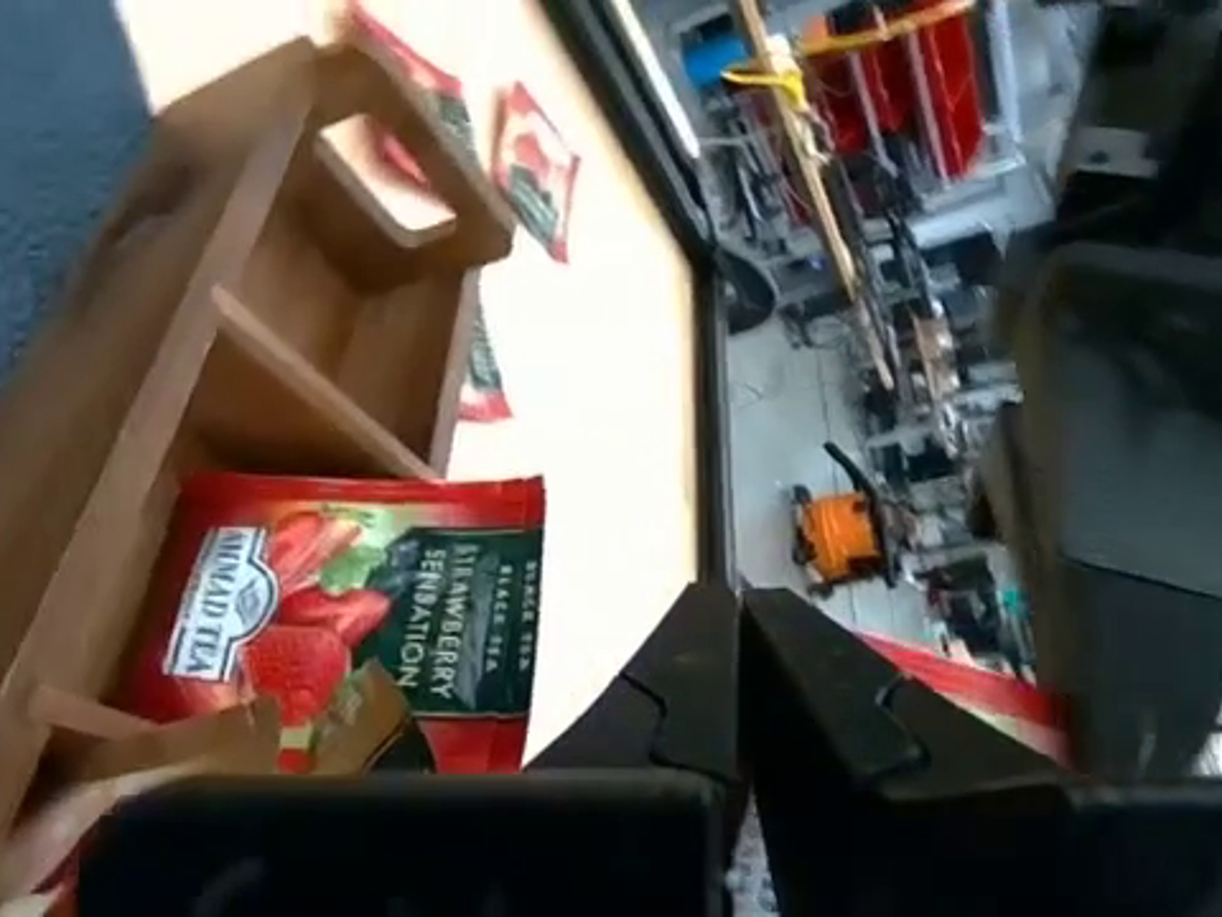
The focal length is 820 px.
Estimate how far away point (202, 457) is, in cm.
18.6
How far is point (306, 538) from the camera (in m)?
0.173
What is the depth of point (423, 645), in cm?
15.9
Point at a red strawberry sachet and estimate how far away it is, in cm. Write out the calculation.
Pixel: (324, 574)
Opposite edges: (150, 620), (534, 627)
Span in pixels = sqrt((534 - 150)**2 + (627 - 620)**2) = 384 px
Real span ~ 7.7 cm
Depth = focal length * real span / span in pixels = 820 * 7.7 / 384 = 16.4 cm
